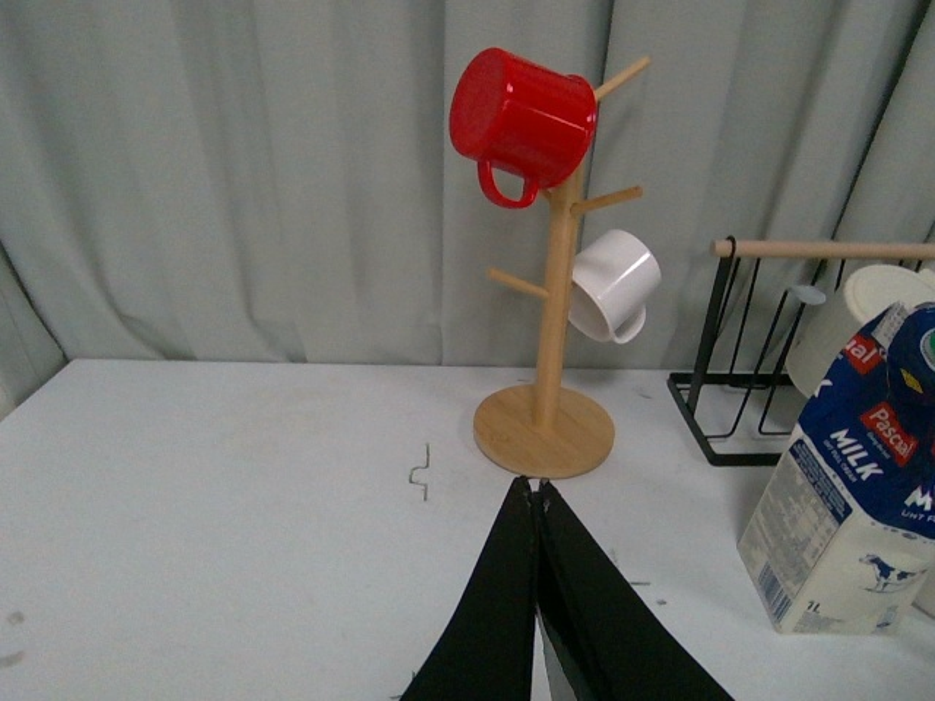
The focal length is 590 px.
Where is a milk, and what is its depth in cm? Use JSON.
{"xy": [855, 481], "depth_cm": 31.1}
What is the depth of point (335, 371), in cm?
61.5
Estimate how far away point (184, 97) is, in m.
0.440
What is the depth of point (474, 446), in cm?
51.6
